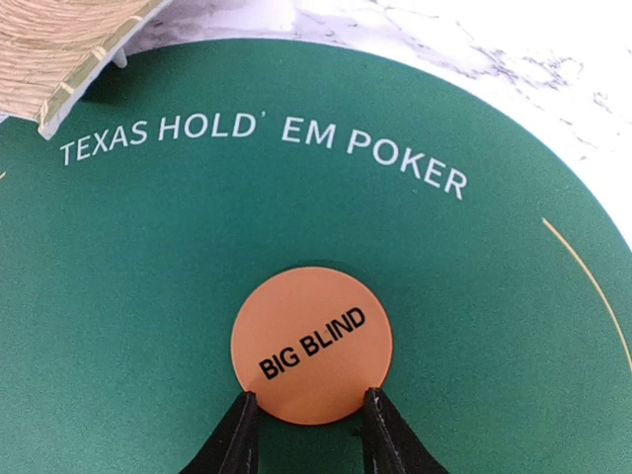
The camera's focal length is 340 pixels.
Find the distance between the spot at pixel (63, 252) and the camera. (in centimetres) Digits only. 10.5
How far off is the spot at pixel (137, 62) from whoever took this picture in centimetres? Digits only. 12.9
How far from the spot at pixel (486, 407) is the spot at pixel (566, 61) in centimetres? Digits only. 20.0
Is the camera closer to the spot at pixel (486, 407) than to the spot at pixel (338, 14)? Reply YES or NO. YES
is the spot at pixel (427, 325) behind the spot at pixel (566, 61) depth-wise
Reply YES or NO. NO
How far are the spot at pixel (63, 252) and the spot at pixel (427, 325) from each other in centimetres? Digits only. 13.3
